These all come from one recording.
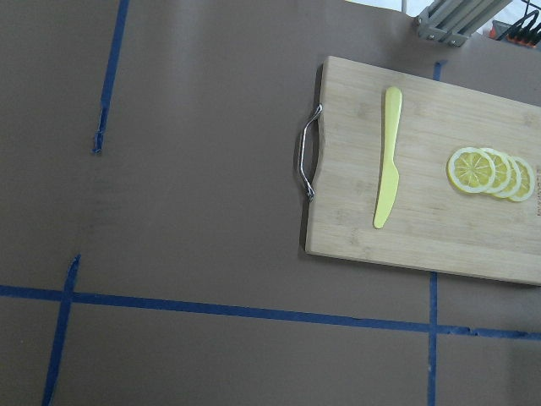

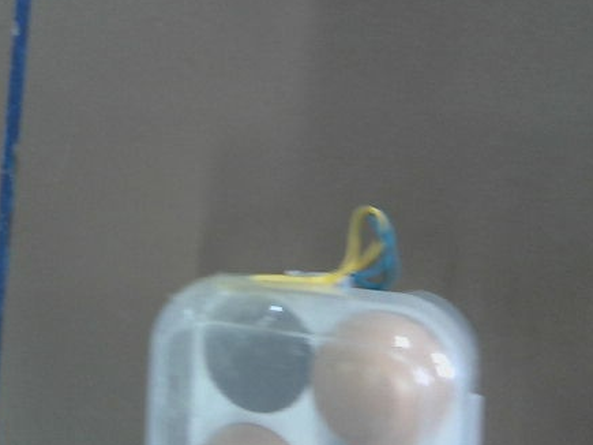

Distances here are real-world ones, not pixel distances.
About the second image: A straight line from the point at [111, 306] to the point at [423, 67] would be 18 centimetres long.
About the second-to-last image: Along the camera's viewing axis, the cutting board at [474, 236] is 48 centimetres out.
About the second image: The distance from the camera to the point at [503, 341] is 24 centimetres.
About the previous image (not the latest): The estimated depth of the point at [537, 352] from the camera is 49 centimetres.
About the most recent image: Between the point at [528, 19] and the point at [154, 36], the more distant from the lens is the point at [154, 36].
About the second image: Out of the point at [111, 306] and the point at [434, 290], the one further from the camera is the point at [111, 306].
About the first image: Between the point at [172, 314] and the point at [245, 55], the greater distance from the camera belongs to the point at [245, 55].
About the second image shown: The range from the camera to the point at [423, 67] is 25 centimetres.
